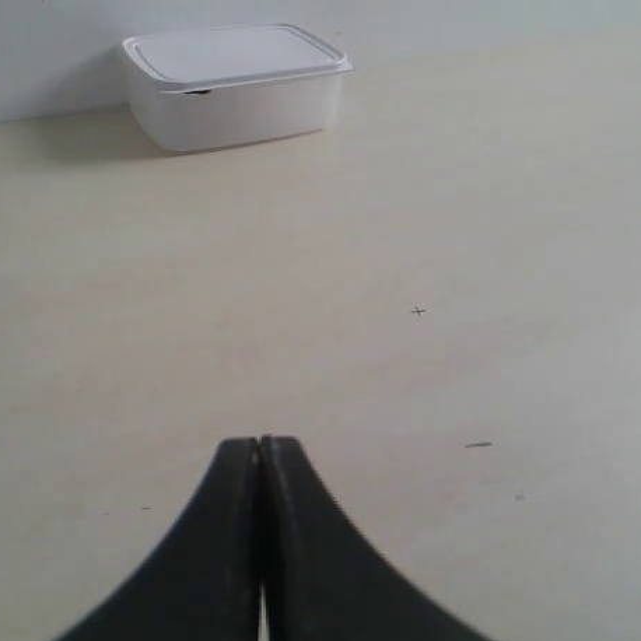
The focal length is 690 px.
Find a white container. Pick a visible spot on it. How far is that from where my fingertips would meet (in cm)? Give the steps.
Where the fingertips would meet: pixel (261, 488), depth ≈ 12.0 cm
White container: pixel (234, 83), depth ≈ 56.8 cm
Forward = object depth − fingertip depth = 56.8 − 12.0 = 44.8 cm
Right of the fingertips ≈ -1.6 cm
Down from the fingertips ≈ -21.4 cm
Straight-line distance = √(forward² + right² + down²) = √(44.8² + (-1.6)² + (-21.4)²) = 49.7 cm
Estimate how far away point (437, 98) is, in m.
0.719
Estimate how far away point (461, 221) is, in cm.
52.0
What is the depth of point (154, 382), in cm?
37.2
